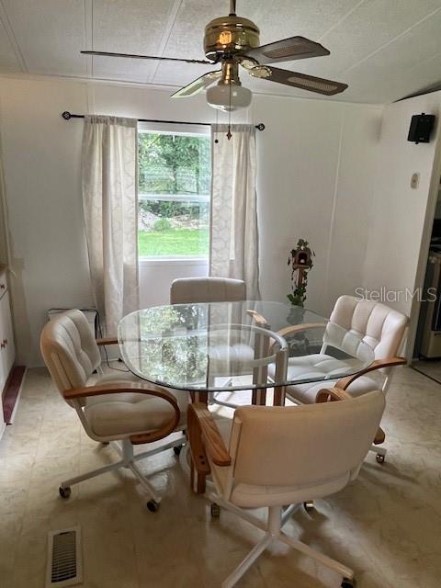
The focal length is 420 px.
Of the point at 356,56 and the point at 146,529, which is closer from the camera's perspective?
the point at 146,529

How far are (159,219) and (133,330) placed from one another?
151 cm

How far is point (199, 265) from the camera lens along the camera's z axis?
389 centimetres

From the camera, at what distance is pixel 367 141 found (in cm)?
402

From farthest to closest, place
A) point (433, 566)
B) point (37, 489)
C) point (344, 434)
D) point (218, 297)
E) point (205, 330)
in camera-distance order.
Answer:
point (218, 297)
point (205, 330)
point (37, 489)
point (433, 566)
point (344, 434)

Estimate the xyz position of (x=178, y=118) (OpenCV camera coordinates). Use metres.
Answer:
(-0.35, -1.47, 3.54)

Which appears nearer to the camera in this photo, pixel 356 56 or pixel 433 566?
pixel 433 566

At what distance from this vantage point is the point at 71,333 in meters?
2.10

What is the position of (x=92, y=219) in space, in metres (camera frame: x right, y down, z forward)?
(-1.03, -0.60, 3.42)

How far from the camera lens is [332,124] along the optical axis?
3.89m

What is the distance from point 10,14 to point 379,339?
8.82ft

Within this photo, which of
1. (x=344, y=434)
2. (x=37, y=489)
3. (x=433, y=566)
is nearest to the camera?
(x=344, y=434)

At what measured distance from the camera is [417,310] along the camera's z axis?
3.73 m

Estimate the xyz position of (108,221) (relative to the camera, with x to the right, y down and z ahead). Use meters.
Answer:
(-0.89, -0.58, 3.39)

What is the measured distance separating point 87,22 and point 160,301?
2.21 m

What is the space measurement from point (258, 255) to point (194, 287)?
3.21 ft

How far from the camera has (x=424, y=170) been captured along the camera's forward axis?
3516mm

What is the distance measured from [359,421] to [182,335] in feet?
4.43

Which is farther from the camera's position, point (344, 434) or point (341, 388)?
point (341, 388)

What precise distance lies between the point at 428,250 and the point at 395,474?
2088 mm

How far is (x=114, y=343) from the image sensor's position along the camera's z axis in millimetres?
2486

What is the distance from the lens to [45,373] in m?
3.53

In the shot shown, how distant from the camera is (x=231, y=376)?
2.09 m
